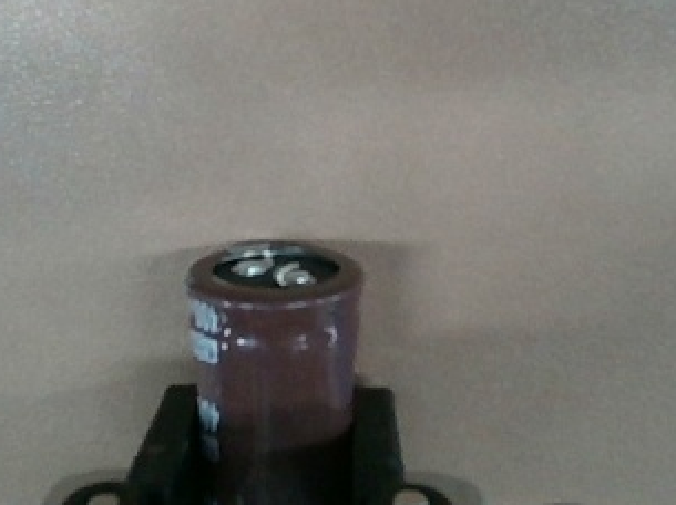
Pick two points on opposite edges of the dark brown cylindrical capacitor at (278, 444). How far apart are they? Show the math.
True size: about 2.4 cm
Edge pixels: (202, 444), (351, 444)
Size in pixels = 351 - 202 = 149 px
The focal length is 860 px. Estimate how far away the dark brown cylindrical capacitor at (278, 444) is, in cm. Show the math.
Depth = focal length * true size / size in pixels = 860 * 2.4 / 149 = 13.9 cm
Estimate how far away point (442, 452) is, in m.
0.165
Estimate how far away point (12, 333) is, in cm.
16.3
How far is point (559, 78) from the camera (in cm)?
15.3
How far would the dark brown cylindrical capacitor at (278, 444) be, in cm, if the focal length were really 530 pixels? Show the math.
Depth = focal length * true size / size in pixels = 530 * 2.4 / 149 = 8.5 cm
